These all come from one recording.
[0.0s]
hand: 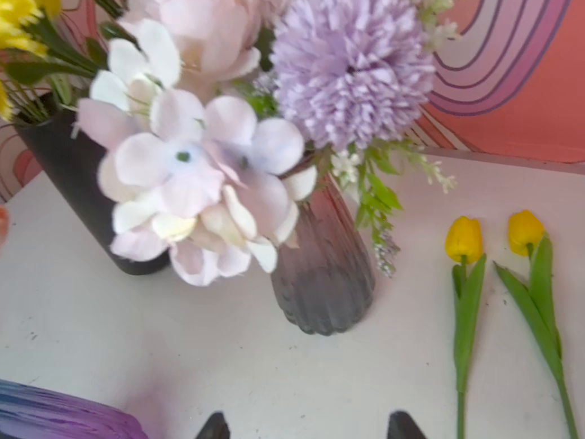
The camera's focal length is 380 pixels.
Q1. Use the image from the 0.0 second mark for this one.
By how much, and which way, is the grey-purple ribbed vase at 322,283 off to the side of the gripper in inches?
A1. Looks like 0.5 inches to the right.

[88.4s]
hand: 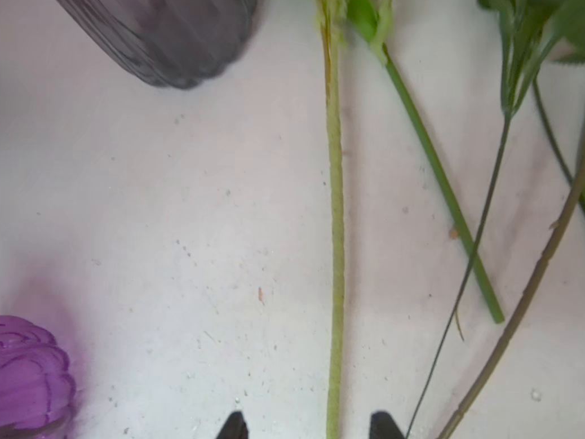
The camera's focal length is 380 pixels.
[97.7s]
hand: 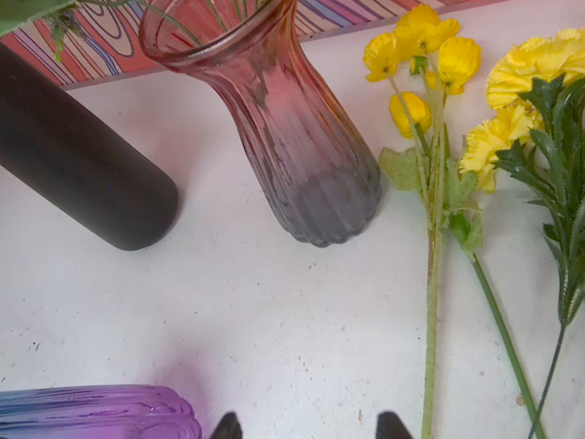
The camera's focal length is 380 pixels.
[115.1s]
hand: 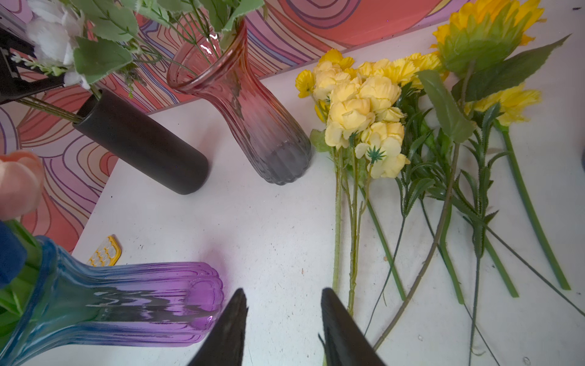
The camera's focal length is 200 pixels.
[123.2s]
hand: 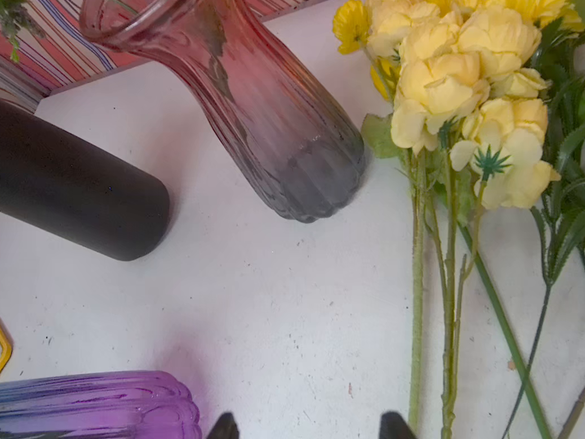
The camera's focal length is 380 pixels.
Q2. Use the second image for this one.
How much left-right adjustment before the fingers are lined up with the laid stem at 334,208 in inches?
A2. It's 0.5 inches to the right.

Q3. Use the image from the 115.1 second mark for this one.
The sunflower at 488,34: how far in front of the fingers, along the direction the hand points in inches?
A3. 7.5 inches forward.

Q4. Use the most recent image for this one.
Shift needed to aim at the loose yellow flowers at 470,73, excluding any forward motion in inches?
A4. Correction is 3.9 inches to the right and 2.2 inches up.

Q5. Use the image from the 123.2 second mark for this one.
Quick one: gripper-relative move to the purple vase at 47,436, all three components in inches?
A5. The move is 6.2 inches to the left, 4.9 inches down and 3.4 inches forward.

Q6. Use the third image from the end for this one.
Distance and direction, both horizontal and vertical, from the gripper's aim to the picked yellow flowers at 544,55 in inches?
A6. Approximately 6.4 inches to the right and 2.5 inches up.

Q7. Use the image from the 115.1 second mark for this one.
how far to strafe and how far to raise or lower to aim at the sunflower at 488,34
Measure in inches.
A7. 8.3 inches to the right and 4.8 inches up in the gripper's own frame.

